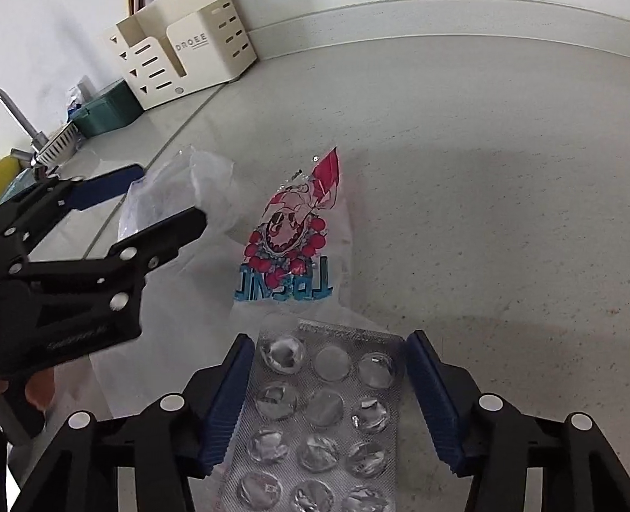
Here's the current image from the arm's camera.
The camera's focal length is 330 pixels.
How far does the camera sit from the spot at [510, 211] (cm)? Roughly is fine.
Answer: 15
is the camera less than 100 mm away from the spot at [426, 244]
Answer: No.
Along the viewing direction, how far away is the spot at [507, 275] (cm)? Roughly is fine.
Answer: 13
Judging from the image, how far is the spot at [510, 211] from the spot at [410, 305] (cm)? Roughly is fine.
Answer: 8
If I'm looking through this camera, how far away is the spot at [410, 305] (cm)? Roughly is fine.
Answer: 14
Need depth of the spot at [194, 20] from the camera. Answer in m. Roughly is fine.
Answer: 0.32
